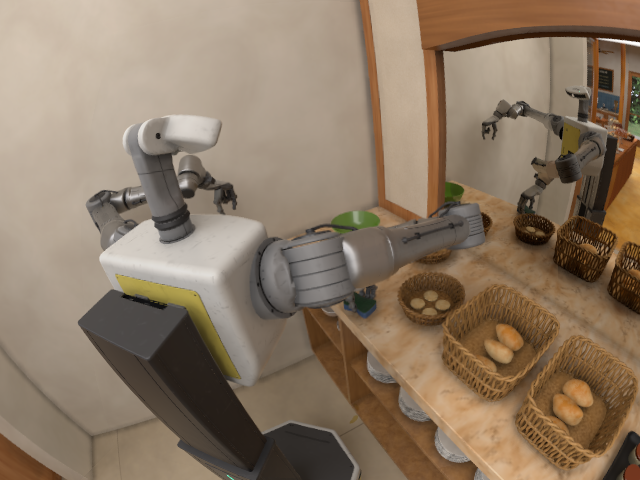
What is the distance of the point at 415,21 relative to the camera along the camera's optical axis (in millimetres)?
890

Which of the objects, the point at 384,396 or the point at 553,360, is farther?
the point at 384,396

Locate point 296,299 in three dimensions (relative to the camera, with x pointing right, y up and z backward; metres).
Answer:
(-0.035, -0.089, -0.449)

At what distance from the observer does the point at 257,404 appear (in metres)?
1.603

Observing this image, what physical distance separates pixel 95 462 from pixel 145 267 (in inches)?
75.67

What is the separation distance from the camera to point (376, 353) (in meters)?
0.824

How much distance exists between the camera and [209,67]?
0.970 metres

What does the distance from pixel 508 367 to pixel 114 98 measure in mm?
1534

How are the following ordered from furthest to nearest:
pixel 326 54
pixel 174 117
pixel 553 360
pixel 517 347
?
1. pixel 326 54
2. pixel 517 347
3. pixel 553 360
4. pixel 174 117

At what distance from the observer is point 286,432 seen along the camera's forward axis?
1.199 meters

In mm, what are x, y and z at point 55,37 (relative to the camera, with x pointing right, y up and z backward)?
(-955, 731, -619)

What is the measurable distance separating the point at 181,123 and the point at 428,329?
2.702ft

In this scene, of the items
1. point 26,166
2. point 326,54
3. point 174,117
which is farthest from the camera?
point 326,54

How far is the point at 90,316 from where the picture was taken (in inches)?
15.07

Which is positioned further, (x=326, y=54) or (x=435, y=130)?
(x=326, y=54)

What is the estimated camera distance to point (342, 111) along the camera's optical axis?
1303mm

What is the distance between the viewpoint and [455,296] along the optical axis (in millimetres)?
905

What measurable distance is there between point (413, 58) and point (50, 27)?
1397mm

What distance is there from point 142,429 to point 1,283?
121.3 centimetres

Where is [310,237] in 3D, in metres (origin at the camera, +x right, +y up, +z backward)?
(-0.014, 0.004, -0.442)

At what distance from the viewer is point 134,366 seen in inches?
13.80

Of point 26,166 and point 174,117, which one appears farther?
point 26,166

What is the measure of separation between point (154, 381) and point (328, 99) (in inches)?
49.02
